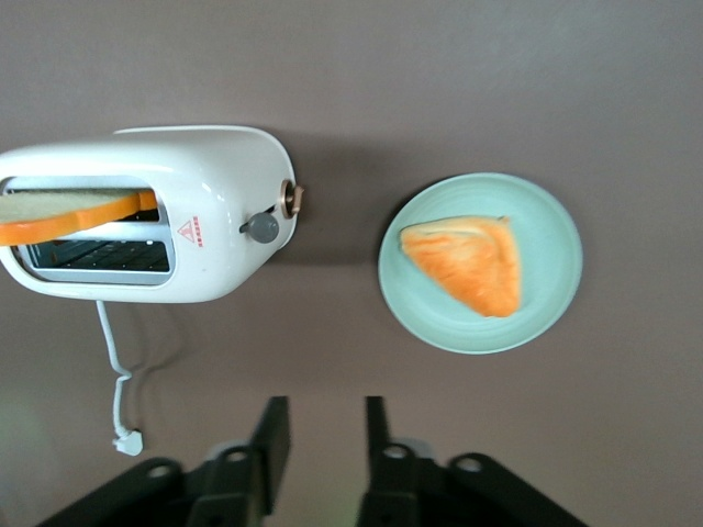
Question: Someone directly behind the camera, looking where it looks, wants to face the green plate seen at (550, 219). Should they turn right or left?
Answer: Right

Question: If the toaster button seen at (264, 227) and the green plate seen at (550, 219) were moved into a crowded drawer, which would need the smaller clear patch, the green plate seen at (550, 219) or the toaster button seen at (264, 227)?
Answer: The toaster button

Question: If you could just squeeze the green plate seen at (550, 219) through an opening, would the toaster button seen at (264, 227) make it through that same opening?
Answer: Yes

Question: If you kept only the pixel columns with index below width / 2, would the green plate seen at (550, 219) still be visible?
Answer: No

